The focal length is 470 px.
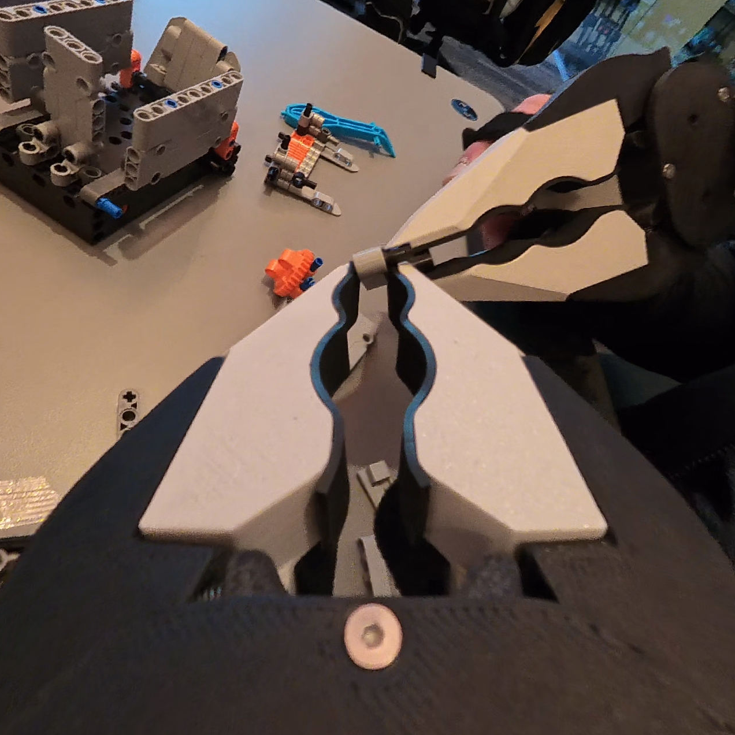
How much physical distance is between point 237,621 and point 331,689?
0.48 inches

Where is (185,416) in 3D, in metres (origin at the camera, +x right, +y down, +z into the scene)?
(-0.031, 0.008, 0.083)

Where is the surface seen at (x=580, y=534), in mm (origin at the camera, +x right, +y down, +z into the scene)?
(29, 22, 65)

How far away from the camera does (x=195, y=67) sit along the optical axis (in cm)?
23.8

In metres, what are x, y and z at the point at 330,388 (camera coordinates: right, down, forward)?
(-0.008, 0.004, 0.105)

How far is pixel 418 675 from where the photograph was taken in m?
0.050

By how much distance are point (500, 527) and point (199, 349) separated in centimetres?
18.8

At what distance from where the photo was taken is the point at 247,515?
68 millimetres

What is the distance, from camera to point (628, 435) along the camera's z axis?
1.110 ft

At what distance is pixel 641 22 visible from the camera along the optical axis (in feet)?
10.975

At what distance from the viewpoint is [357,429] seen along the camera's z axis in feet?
0.790

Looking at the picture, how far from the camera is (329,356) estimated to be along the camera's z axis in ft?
0.329

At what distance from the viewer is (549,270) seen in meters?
0.162

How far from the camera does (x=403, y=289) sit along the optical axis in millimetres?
116
